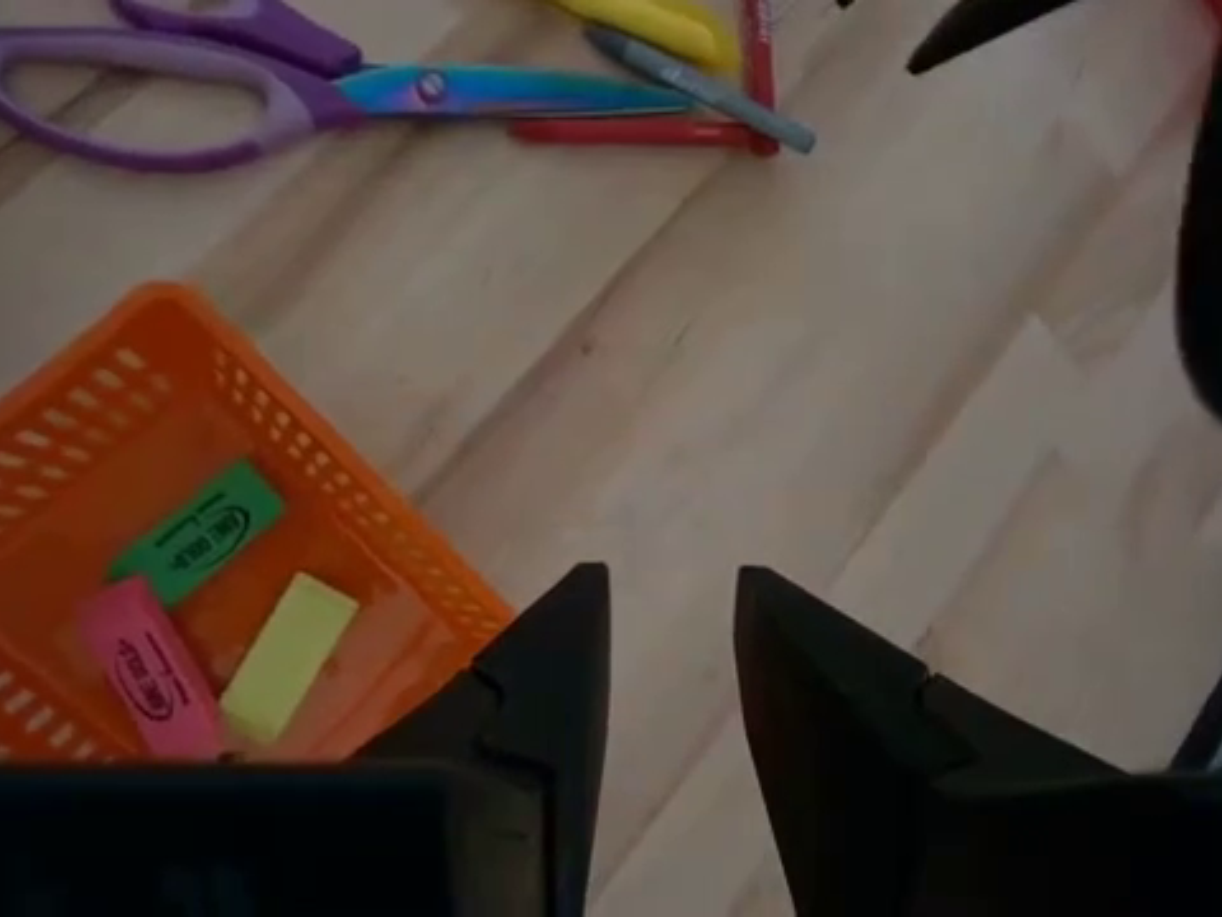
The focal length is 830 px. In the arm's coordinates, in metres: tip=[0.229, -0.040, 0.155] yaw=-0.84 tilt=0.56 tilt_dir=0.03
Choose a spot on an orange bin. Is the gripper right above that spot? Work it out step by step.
Orange bin: at (29, 551)
Going straight down, the gripper lands at: (485, 570)
Error right in the picture ~ -0.113 m
Error up in the picture ~ 0.004 m
Picture right, in the arm's axes = (cos(yaw), sin(yaw)) = (cos(-0.84), sin(-0.84)) = (0.667, -0.745)
Picture up, in the arm's axes = (-sin(yaw), cos(yaw)) = (0.745, 0.667)
Move = error right * picture right + error up * picture up = -0.113 * (0.667, -0.745) + 0.004 * (0.745, 0.667) = (-0.072, 0.087) m
New position = tip + move = (0.229, -0.040) + (-0.072, 0.087) = (0.157, 0.047) m
Length of the move = sqrt((-0.072)**2 + 0.087**2) = 0.113 m
Lined up (within 0.02 m)? 0.113 >= 0.02, so no
